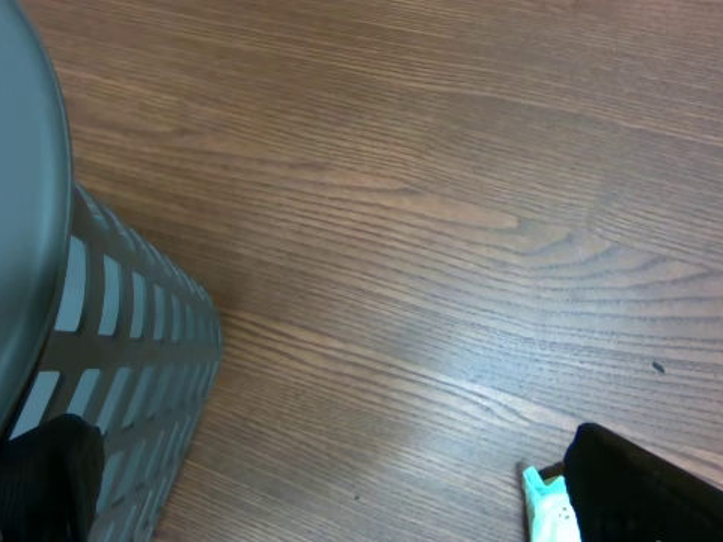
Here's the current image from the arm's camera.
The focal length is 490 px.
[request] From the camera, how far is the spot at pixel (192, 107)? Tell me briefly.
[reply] Depth: 38.7 centimetres.
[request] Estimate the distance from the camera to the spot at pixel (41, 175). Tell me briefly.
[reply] Approximately 8.1 centimetres.
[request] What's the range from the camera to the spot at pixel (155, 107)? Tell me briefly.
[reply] 38.8 centimetres or so.
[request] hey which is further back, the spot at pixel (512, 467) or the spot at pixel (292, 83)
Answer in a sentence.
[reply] The spot at pixel (292, 83) is further.
